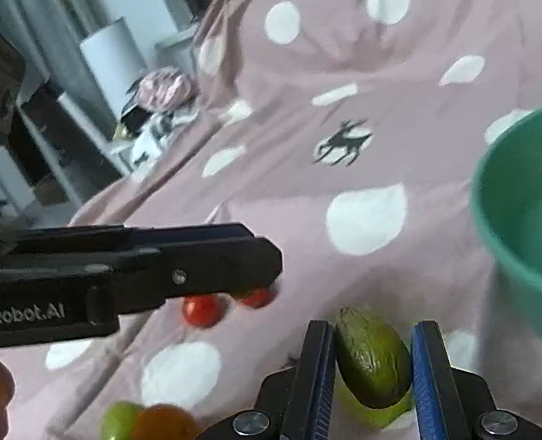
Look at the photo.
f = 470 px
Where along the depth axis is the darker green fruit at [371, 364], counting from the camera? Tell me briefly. 10.7 cm.
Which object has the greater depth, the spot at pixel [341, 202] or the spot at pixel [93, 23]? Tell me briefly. The spot at pixel [93, 23], I'd say.
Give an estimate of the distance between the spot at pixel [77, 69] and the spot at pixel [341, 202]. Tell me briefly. Around 145.0 cm.
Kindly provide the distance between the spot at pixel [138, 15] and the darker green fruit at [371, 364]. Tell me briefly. I get 160.8 cm.
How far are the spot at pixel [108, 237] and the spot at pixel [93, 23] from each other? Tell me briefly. It's about 152.3 cm.
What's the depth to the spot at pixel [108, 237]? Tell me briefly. Roughly 19.7 cm from the viewpoint.
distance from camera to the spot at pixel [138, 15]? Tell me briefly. The spot at pixel [138, 15] sits about 145.3 cm away.
